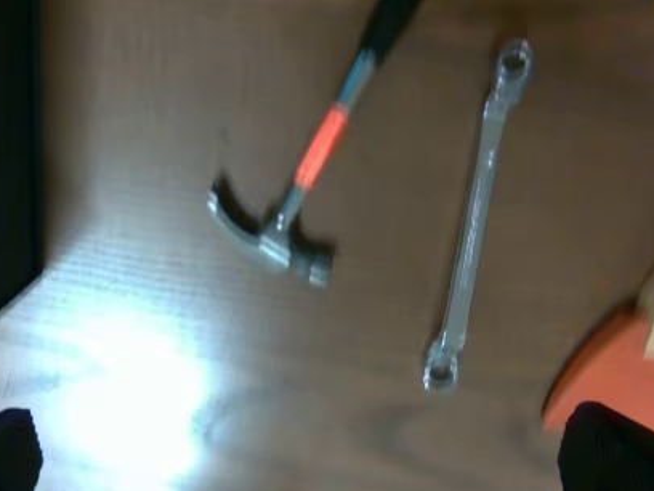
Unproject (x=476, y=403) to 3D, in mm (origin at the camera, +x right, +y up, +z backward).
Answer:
(79, -85, -283)

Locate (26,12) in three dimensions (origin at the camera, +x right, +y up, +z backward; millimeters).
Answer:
(-124, 97, -205)

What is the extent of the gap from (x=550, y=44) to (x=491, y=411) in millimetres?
184

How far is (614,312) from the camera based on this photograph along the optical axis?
0.915 ft

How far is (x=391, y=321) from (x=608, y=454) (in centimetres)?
18.9

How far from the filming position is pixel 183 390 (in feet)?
0.858

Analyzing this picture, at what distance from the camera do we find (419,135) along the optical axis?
244mm

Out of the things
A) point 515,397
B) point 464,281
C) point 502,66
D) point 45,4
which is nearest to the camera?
point 45,4

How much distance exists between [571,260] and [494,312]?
0.045 meters

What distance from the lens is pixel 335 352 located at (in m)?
0.266

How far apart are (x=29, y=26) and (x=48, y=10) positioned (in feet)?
0.035

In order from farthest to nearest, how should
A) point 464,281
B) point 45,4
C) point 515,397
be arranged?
point 515,397
point 464,281
point 45,4

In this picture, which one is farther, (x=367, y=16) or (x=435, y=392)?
(x=435, y=392)

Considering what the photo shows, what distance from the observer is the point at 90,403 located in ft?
0.843

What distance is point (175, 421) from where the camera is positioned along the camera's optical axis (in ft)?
0.871

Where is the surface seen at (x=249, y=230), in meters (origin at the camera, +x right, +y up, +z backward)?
(-0.037, 0.007, -0.244)

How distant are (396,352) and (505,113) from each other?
4.95 inches

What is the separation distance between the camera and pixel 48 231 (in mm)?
233

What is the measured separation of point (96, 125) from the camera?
22.4cm

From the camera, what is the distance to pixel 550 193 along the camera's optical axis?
0.258 meters

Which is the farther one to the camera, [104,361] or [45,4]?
[104,361]

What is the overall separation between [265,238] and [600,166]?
0.162 m

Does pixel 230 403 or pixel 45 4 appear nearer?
pixel 45 4
